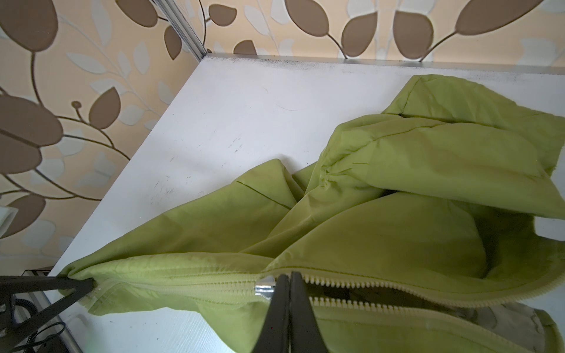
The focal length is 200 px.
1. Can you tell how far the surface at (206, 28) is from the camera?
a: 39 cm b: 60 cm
b: 60 cm
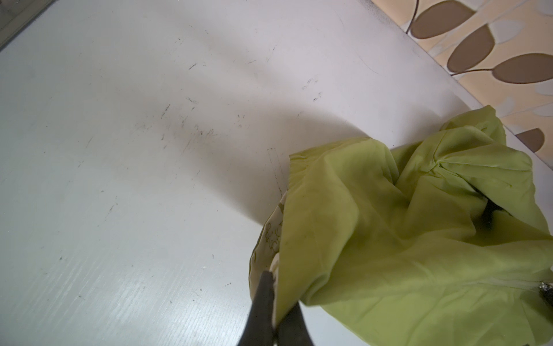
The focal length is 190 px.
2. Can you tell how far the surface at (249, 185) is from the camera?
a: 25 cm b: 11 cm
a: 25 cm
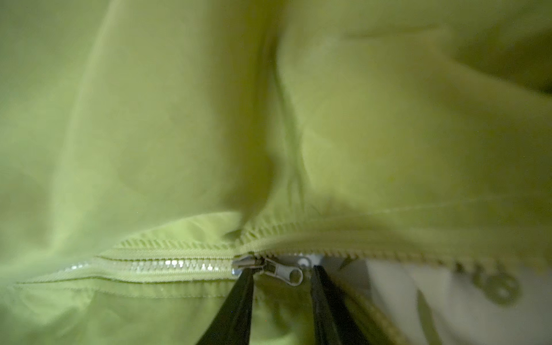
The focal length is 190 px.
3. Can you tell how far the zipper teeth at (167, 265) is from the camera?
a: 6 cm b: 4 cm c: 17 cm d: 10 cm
d: 10 cm
